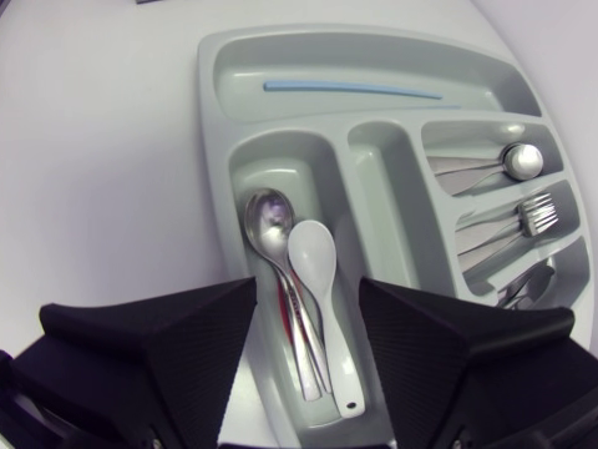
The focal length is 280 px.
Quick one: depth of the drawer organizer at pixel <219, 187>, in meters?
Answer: Around 0.136 m
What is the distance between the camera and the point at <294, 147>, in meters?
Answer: Around 0.160 m
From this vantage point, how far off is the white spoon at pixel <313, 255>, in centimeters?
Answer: Around 16.3 cm
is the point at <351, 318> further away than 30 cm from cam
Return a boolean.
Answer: False
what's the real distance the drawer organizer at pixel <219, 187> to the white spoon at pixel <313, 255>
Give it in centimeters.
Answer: Around 6.5 cm
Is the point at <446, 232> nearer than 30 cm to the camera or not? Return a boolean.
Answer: True
